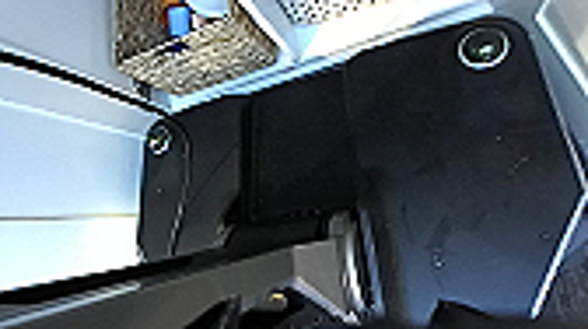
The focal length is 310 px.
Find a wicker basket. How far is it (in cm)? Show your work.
Position in the image: (229, 50)
Endpoints: (117, 47), (274, 47)
Size in pixels = 274 - 117 = 157 px
Actual size ≈ 36.2 cm
Distance = focal length * actual size / size in pixels = 310 * 36.2 / 157 = 71.5 cm
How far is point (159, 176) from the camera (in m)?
0.58
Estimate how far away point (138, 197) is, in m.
0.70
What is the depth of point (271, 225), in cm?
38.5
